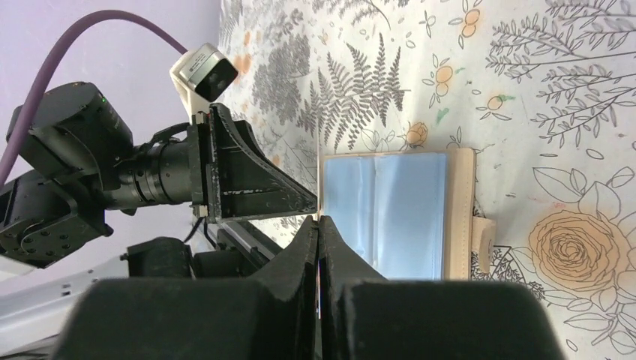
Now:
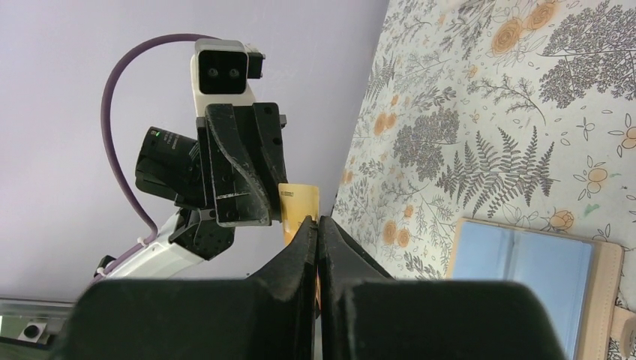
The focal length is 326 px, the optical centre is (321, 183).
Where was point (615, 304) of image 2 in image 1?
[473, 215]
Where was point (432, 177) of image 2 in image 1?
[292, 117]
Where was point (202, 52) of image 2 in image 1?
moved
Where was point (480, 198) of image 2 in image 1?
[339, 129]
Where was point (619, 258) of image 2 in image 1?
[472, 162]
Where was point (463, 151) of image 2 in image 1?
[317, 80]
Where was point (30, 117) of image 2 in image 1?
out of view
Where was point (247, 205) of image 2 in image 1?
moved
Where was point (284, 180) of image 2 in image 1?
moved
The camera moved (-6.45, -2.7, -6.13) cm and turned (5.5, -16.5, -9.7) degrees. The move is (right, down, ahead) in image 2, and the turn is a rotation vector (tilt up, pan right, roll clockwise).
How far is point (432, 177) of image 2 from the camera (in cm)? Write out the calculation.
Same point in image 1: (292, 117)
Lens distortion: small
With the camera's turn undone = (292, 117) rotated by (-5.5, 16.5, 9.7) degrees = (395, 152)
Parallax in x = 395 - 432 = -37 px
Pixels from centre = 395 - 321 = 74 px
Depth = (focal length × move right - pixels from centre × move ahead) / parallax = (326 × (-6.45) - 74 × (-6.13)) / (-37) = (-2102.7 - (-453.62)) / (-37) = -1649.08 / (-37) = 44.6 cm
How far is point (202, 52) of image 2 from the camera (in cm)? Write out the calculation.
Same point in image 1: it moved, so can't triangulate
Depth by eye ≈ 26.6 cm
